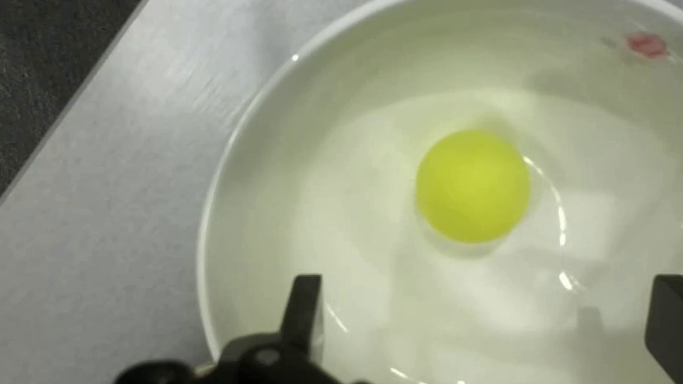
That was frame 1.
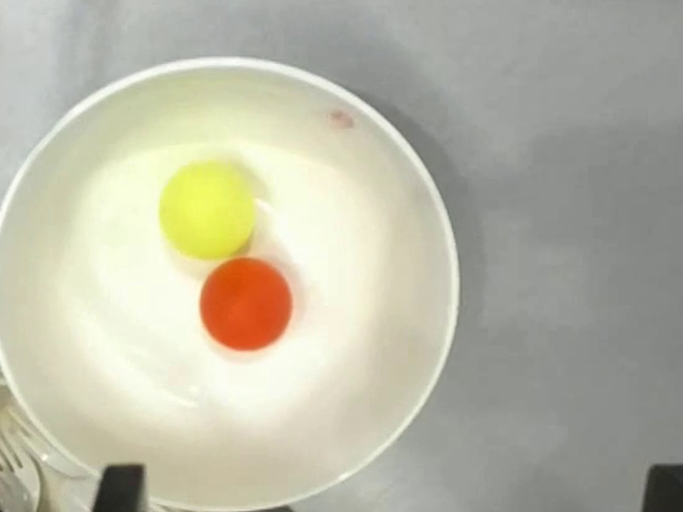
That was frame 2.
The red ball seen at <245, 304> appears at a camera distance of 15 in.
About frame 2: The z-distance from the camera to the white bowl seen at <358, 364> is 15 in.
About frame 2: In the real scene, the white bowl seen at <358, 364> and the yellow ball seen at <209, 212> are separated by 4 in, point to point.
